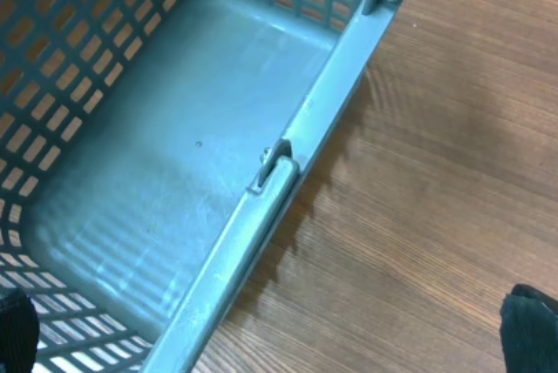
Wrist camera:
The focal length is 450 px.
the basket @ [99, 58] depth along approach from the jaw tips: 14.8 inches
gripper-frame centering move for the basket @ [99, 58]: left 6.8 inches; down 1.5 inches
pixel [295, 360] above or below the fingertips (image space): below
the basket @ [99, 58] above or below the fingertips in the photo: above
